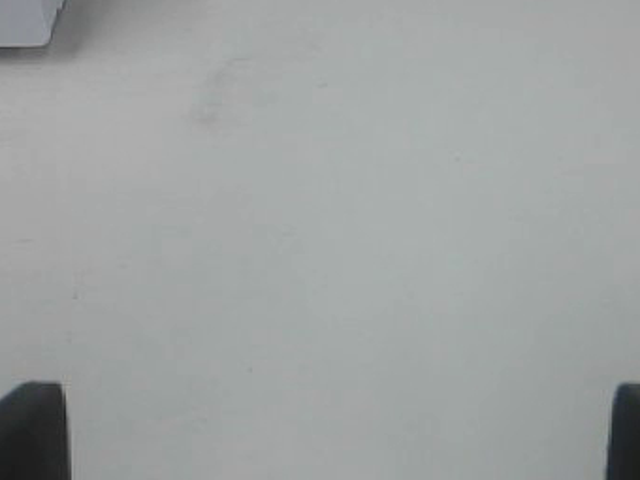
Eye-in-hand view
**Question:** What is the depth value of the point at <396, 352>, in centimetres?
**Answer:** It's about 40.3 centimetres away.

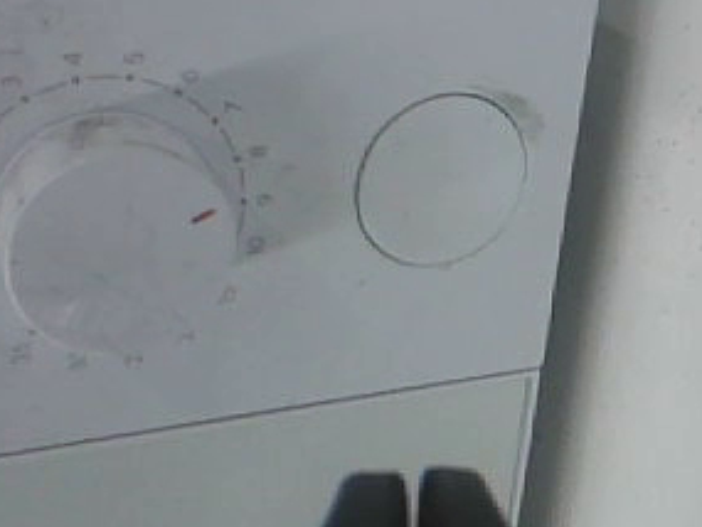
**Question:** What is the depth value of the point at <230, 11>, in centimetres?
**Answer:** It's about 20.2 centimetres away.

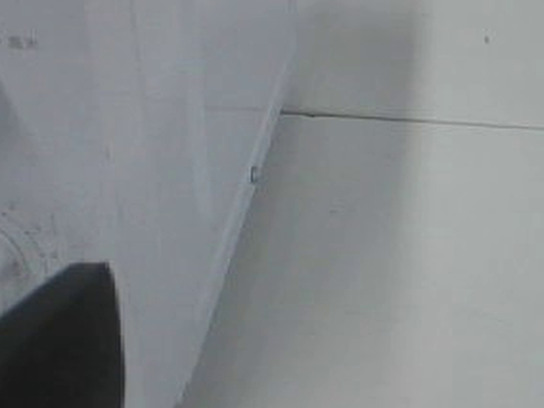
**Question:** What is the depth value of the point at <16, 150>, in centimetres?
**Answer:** It's about 26.6 centimetres away.

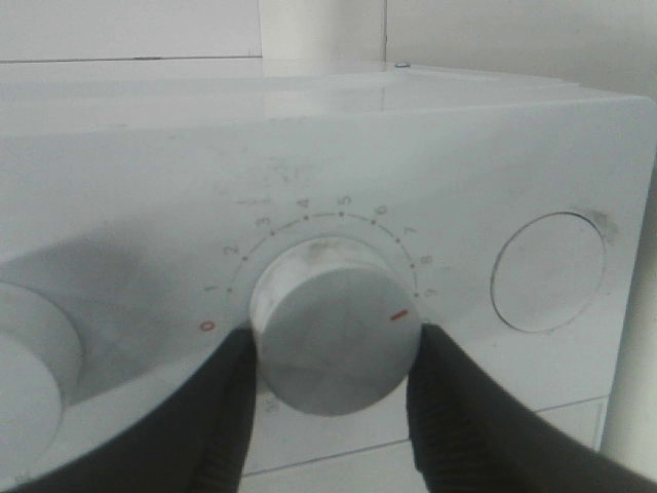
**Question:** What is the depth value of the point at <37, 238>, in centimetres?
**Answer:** It's about 10.5 centimetres away.

